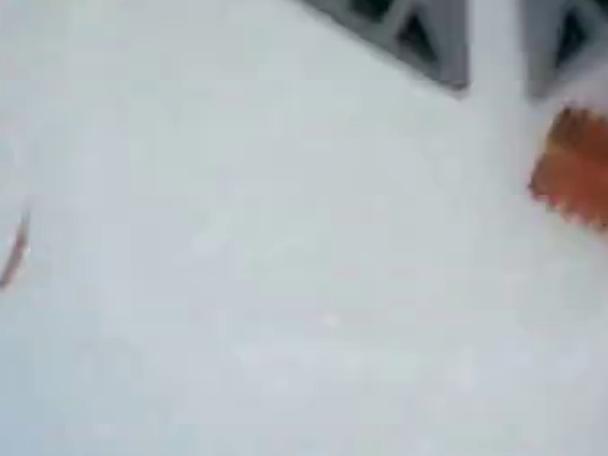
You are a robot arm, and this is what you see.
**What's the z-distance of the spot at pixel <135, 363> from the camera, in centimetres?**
16.3 centimeters

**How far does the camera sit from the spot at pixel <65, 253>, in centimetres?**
16.7 centimeters

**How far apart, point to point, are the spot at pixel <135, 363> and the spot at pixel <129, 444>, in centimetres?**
1.6 centimeters

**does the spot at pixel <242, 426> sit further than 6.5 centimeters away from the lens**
Yes

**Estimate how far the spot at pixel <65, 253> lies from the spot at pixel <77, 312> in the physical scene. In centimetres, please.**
1.3 centimeters

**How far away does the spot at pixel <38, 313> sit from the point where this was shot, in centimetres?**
16.3 centimeters

